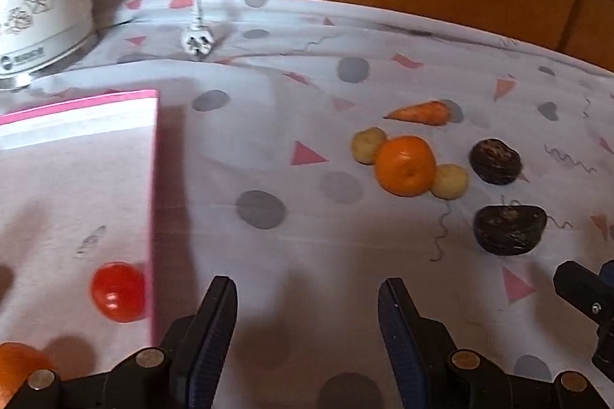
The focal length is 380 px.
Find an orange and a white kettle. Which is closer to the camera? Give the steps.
Orange: at (406, 160), depth ≈ 23.0 cm
White kettle: at (30, 19), depth ≈ 27.7 cm
Depths: 23.0 < 27.7
Closer: orange
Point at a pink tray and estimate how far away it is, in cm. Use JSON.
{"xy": [40, 197], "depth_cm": 20.9}
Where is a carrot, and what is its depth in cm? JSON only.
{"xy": [433, 114], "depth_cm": 30.9}
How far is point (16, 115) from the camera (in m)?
0.229
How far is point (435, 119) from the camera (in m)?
0.310
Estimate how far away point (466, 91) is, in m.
0.347
